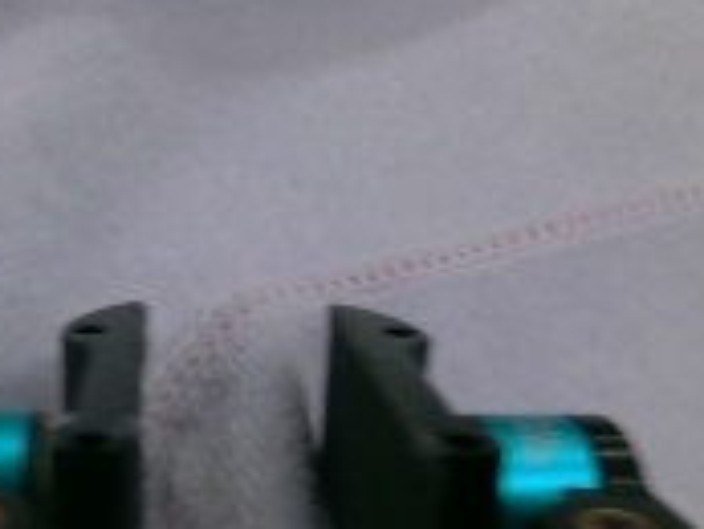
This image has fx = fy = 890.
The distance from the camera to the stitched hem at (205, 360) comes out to 98 millimeters.
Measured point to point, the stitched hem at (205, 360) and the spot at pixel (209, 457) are 12 millimeters apart.
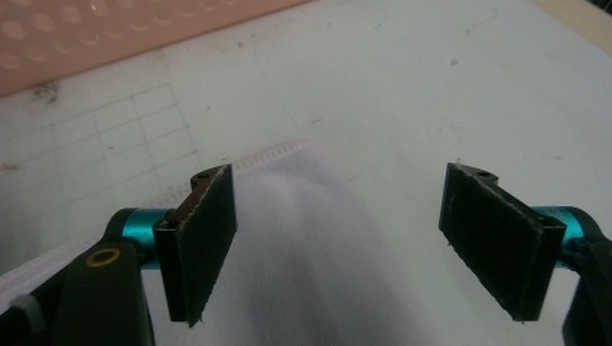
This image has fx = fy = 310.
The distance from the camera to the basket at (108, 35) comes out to 192 millimeters.
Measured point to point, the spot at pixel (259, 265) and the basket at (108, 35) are 169 millimeters apart.
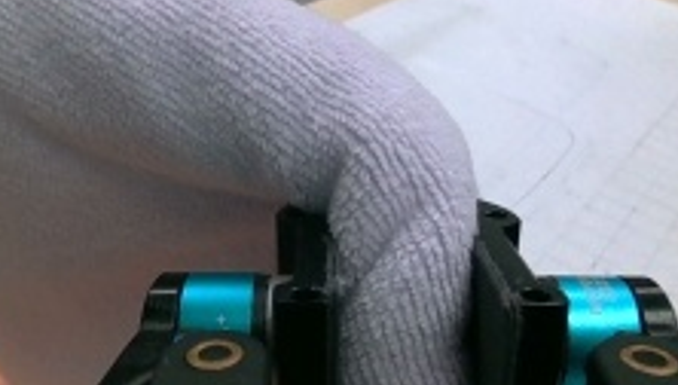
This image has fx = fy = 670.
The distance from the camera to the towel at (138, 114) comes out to 95 millimeters.
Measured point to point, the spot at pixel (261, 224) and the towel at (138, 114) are 27 millimeters apart.
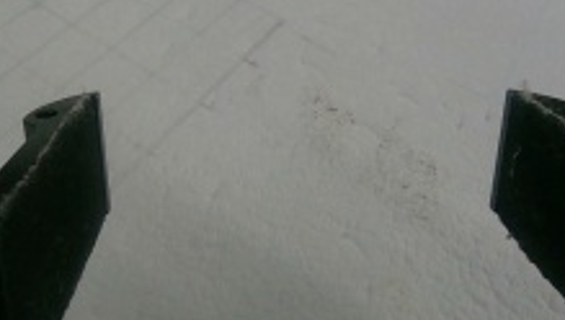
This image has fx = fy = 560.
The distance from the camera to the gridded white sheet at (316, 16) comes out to 202 millimeters.
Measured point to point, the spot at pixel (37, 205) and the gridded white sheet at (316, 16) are 148 millimeters apart.
